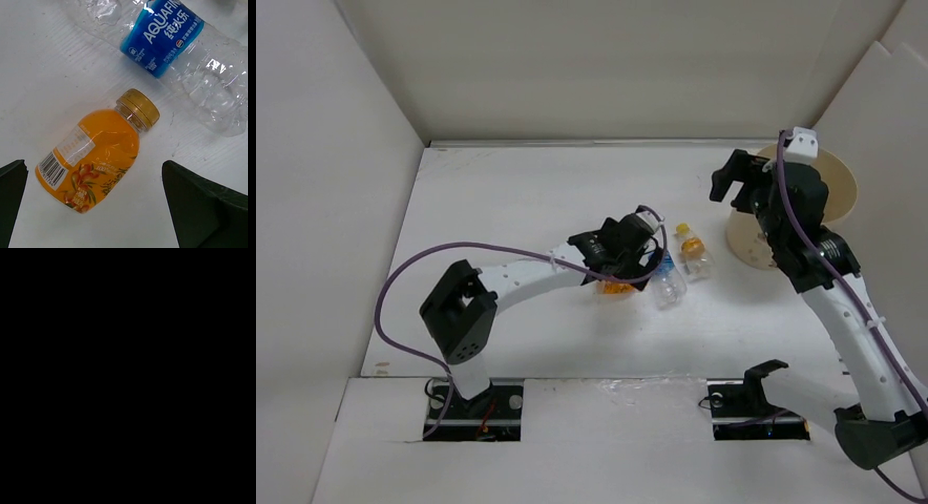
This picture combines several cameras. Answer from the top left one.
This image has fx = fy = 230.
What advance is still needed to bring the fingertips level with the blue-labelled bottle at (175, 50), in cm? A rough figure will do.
7

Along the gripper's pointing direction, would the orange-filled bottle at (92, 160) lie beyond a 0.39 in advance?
yes

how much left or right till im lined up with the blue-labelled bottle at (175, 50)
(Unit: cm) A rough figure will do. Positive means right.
6

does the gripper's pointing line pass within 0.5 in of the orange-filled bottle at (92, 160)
no

